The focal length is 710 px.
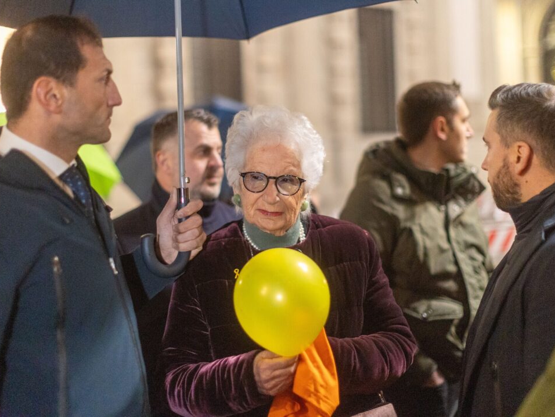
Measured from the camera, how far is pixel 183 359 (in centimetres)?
233

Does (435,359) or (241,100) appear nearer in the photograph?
(435,359)

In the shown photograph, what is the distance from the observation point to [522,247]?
2.37 meters

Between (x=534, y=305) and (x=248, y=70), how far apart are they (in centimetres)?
1024

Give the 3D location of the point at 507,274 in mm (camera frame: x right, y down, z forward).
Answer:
(770, 222, 2386)

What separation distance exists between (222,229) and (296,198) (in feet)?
0.98

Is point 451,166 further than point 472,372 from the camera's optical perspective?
Yes

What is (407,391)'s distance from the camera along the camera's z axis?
3458 millimetres

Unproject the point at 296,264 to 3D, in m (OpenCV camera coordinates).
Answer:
(0.05, 0.15, 1.91)

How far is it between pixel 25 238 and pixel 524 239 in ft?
5.18

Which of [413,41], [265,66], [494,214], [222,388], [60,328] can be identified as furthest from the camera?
[413,41]

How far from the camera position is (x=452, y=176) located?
3839 millimetres

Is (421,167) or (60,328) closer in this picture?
(60,328)

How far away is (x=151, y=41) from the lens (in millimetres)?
10325

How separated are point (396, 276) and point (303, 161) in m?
1.37

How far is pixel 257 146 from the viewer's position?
2.45 meters

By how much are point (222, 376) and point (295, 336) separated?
16.7 inches

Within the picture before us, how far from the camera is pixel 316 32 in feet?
41.8

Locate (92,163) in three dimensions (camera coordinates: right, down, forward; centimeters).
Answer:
(-104, -25, 398)

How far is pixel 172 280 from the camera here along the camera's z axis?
2367 mm

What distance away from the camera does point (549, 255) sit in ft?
7.21

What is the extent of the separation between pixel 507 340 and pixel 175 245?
1.11m

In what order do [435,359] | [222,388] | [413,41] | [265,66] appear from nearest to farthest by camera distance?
1. [222,388]
2. [435,359]
3. [265,66]
4. [413,41]
